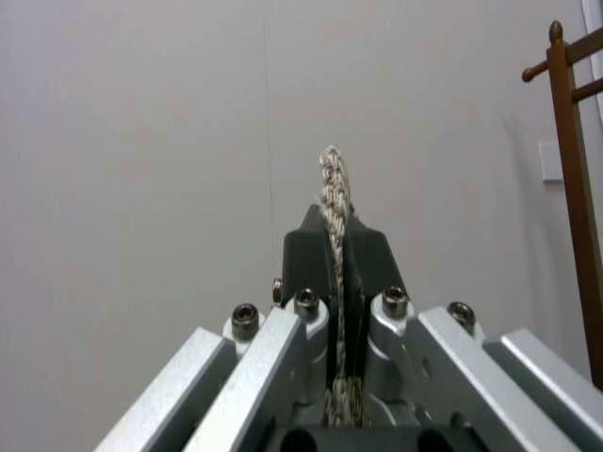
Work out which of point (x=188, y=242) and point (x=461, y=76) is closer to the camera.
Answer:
Point (x=188, y=242), I think.
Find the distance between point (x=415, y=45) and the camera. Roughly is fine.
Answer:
78 centimeters from the camera.
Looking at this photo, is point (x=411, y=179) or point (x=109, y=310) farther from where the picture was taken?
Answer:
Point (x=411, y=179), it's more distant.
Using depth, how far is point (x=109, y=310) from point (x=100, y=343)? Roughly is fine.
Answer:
~4 centimeters
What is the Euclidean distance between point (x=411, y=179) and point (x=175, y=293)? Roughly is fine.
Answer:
My estimate is 57 centimeters.
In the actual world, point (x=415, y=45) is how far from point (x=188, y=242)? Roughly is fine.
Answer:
The distance is about 66 centimeters.
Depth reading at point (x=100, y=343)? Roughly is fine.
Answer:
Roughly 53 centimeters.
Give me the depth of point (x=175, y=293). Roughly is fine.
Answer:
I'd say 57 centimeters.
